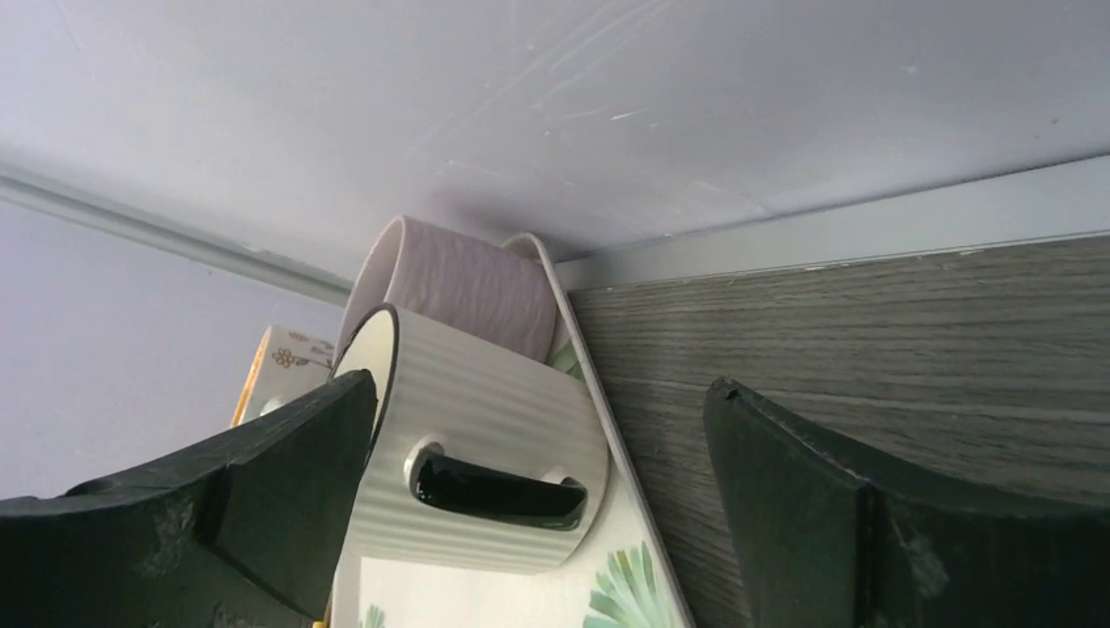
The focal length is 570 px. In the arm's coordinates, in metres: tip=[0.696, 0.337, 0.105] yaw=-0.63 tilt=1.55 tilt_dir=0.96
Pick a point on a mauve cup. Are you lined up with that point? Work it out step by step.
Mauve cup: pixel (441, 274)
Where the gripper would land, going straight down: (720, 458)
Gap right in the image ≈ -0.078 m
Gap up in the image ≈ 0.102 m
Image right, in the arm's axes = (cos(yaw), sin(yaw)) = (cos(-0.63), sin(-0.63)) = (0.808, -0.589)
Image up, in the arm's axes = (-sin(yaw), cos(yaw)) = (0.589, 0.808)
Move = gap right × image right + gap up × image up = -0.078 × (0.808, -0.589) + 0.102 × (0.589, 0.808) = (-0.003, 0.128) m
Goal = tip + move = (0.696, 0.337) + (-0.003, 0.128) = (0.693, 0.465) m
Distance to move = √((-0.003)² + 0.128²) = 0.128 m
Lined up (within 0.02 m)? 0.128 ≥ 0.02, so no
